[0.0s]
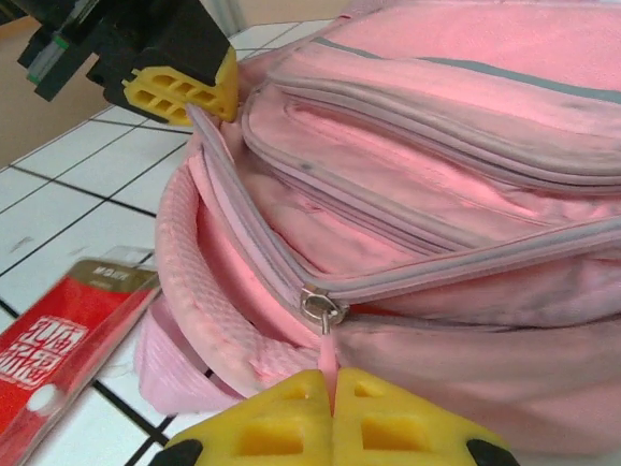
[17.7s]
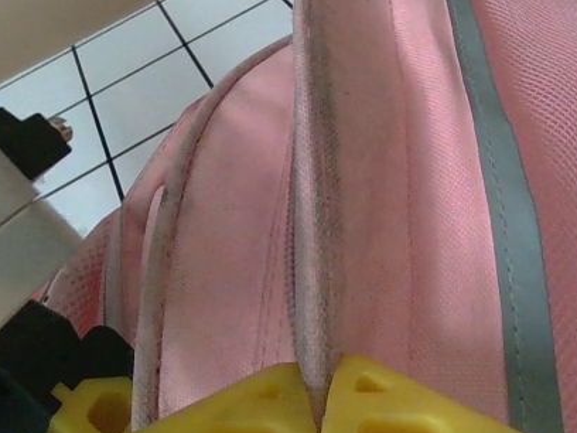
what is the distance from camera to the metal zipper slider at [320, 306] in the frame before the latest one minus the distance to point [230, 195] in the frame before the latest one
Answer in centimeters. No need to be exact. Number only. -4
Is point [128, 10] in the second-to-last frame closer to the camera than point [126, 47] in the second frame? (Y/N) Y
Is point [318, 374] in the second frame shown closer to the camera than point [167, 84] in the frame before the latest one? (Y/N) Y
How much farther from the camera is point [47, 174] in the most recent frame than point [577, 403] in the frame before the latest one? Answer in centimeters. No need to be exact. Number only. 34
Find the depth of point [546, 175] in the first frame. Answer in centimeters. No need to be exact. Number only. 13
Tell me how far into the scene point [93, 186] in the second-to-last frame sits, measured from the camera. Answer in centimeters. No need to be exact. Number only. 36
